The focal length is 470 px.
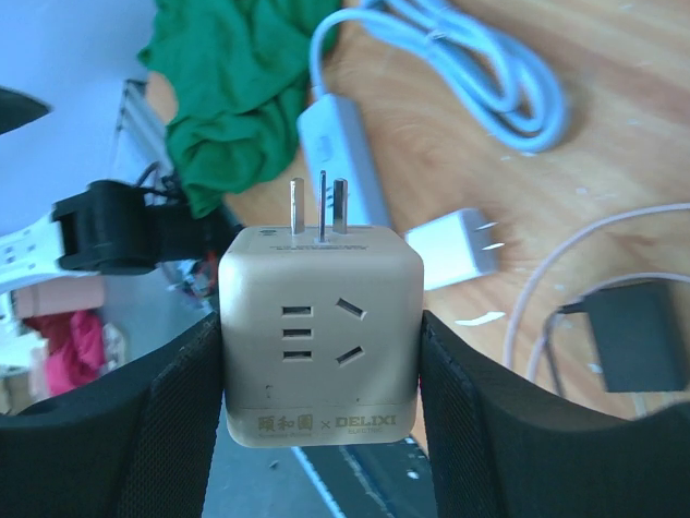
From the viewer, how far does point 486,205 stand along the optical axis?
0.959ft

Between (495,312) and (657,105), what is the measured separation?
140mm

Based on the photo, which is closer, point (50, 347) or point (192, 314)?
point (192, 314)

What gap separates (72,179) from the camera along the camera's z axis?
2.393ft

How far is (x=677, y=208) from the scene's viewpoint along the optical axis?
0.725ft

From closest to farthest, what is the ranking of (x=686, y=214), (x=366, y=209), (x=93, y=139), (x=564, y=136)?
(x=686, y=214), (x=564, y=136), (x=366, y=209), (x=93, y=139)

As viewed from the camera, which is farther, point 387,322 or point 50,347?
point 50,347

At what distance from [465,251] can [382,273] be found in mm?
166

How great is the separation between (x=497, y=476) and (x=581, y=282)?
0.22m

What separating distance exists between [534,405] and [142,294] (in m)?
0.72

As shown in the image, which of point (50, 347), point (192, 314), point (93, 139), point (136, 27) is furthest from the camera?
point (50, 347)

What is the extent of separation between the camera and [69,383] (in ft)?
2.69

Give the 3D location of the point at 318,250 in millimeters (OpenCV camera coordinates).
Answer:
(-7, -2, 127)

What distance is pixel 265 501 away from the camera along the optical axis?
496mm

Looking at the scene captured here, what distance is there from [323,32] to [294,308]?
283 millimetres

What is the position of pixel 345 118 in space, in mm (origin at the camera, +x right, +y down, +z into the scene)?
(0, -104, 345)

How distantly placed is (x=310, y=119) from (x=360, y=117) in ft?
0.13

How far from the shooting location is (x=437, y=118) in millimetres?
312

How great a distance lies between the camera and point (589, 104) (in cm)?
24.5

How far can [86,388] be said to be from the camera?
0.09m

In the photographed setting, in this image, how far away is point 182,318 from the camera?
0.61m

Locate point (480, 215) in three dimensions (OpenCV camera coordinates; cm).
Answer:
(8.5, -2.7, 29.3)

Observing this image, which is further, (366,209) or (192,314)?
(192,314)
